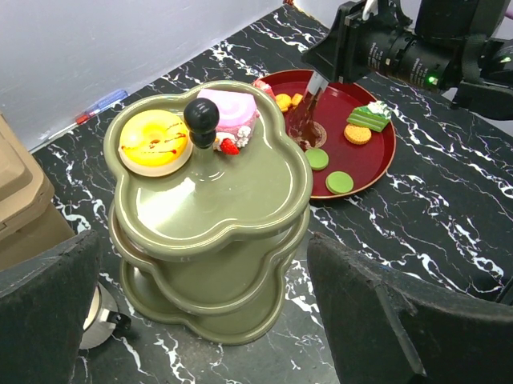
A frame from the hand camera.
Moving the gripper left: does that take it away from the yellow donut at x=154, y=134?
no
Can you tell me whether the black knob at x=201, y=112 is more than 8 cm from the gripper's fingertips in a straight line?
yes
